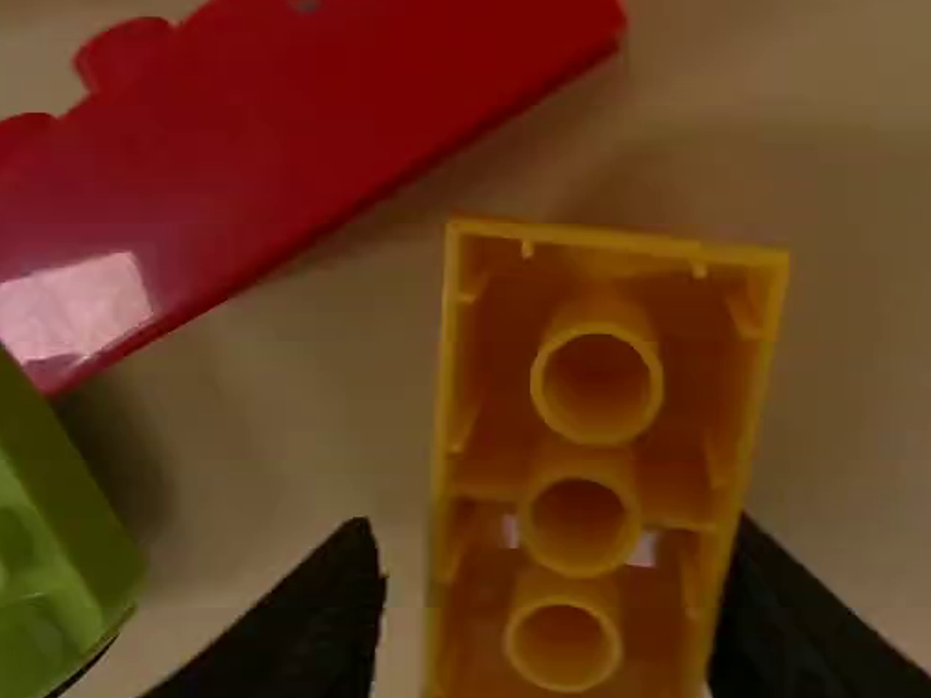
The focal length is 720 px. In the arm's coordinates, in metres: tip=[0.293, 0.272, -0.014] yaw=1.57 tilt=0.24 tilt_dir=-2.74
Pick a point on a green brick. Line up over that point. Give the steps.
Green brick: at (24, 523)
Going straight down, the gripper lands at: (542, 551)
Error right in the picture ≈ -0.064 m
Error up in the picture ≈ 0.008 m
Picture right, in the arm's axes = (cos(yaw), sin(yaw)) = (cos(1.57), sin(1.57)) = (0.001, 1.000)
Picture up, in the arm's axes = (-sin(yaw), cos(yaw)) = (-1.000, 0.001)
Move = error right * picture right + error up * picture up = -0.064 * (0.001, 1.000) + 0.008 * (-1.000, 0.001) = (-0.008, -0.064) m
Goal = tip + move = (0.293, 0.272) + (-0.008, -0.064) = (0.285, 0.208) m
Distance to move = sqrt((-0.008)^2 + (-0.064)^2) = 0.064 m
Lined up to begin with (within 0.02 m)? 0.064 >= 0.02, so no
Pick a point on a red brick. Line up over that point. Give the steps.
Red brick: at (359, 61)
Going straight down, the gripper lands at: (542, 551)
Error right in the picture ≈ -0.014 m
Error up in the picture ≈ 0.061 m
Picture right, in the arm's axes = (cos(yaw), sin(yaw)) = (cos(1.57), sin(1.57)) = (0.001, 1.000)
Picture up, in the arm's axes = (-sin(yaw), cos(yaw)) = (-1.000, 0.001)
Move = error right * picture right + error up * picture up = -0.014 * (0.001, 1.000) + 0.061 * (-1.000, 0.001) = (-0.061, -0.014) m
Goal = tip + move = (0.293, 0.272) + (-0.061, -0.014) = (0.232, 0.258) m
Distance to move = sqrt((-0.061)^2 + (-0.014)^2) = 0.063 m
Lined up to begin with (within 0.02 m)? 0.063 >= 0.02, so no
